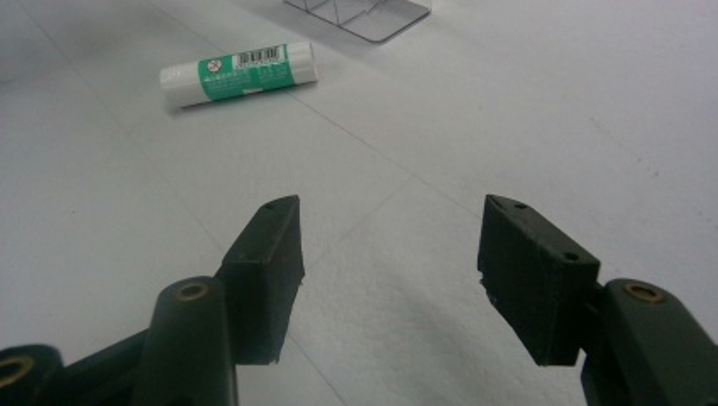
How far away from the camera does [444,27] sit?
0.26 m

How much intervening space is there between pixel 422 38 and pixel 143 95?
20.3 cm

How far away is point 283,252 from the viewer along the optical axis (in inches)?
3.31

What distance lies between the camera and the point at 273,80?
22.9cm

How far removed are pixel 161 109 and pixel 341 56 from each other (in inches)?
5.03

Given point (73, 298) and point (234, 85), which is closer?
point (73, 298)

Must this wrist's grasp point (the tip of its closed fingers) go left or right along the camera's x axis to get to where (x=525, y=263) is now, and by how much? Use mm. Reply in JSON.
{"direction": "right", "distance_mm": 27}

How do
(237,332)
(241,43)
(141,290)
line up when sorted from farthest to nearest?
(241,43) > (141,290) > (237,332)

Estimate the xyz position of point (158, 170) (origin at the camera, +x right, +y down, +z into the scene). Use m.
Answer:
(-0.116, -0.019, 0.213)

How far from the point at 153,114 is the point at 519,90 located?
23.3cm

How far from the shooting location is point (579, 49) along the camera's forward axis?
0.23 meters

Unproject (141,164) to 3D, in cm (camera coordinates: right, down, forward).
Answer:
(-12.9, -2.2, 21.8)

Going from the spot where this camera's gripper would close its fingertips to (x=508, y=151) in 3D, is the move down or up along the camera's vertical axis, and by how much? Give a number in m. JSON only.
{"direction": "up", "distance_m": 0.032}

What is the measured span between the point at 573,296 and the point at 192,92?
233 millimetres

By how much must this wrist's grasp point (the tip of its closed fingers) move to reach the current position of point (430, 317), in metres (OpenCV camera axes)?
(0.019, 0.038, 0.029)

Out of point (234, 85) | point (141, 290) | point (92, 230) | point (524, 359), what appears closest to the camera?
point (524, 359)

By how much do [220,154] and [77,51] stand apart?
0.22 m

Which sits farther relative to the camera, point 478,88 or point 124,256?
point 478,88

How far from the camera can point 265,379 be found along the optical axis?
13.6 cm

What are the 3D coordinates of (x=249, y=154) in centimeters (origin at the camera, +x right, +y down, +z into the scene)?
(-6.2, -2.7, 21.0)

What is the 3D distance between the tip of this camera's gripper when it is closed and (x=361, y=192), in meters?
0.07

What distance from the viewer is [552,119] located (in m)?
0.19

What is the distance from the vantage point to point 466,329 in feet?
0.45

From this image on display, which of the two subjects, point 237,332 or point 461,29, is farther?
point 461,29

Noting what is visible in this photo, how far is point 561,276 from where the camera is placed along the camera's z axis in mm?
68

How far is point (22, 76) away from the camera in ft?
0.99

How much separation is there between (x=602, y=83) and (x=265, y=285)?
221 mm
